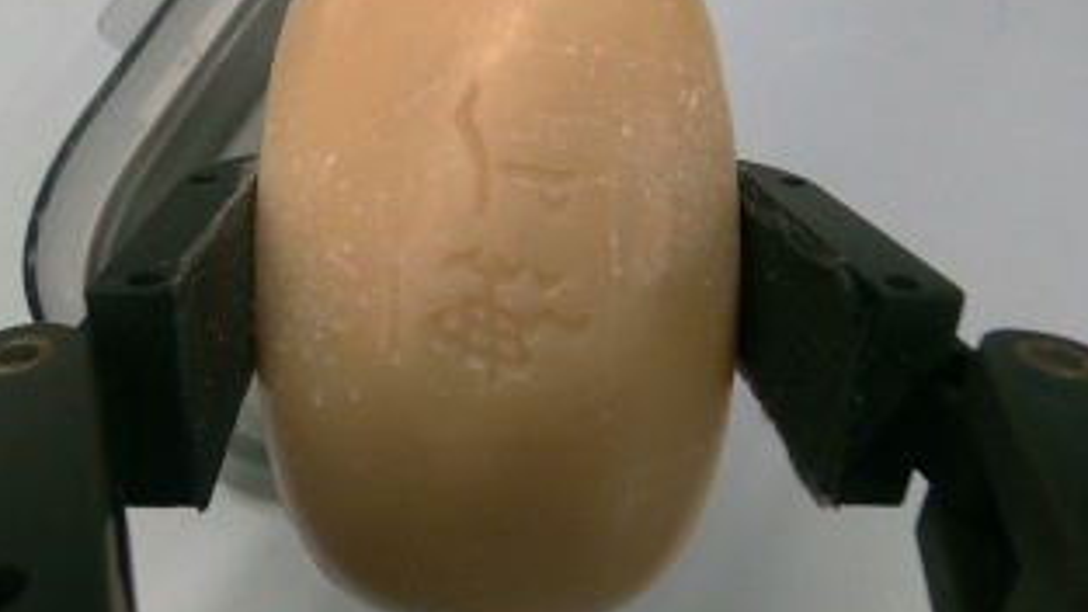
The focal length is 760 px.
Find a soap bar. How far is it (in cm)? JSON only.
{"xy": [498, 186], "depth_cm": 7.9}
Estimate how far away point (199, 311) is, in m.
0.078
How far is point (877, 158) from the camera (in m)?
0.180
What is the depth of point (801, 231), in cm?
8.5
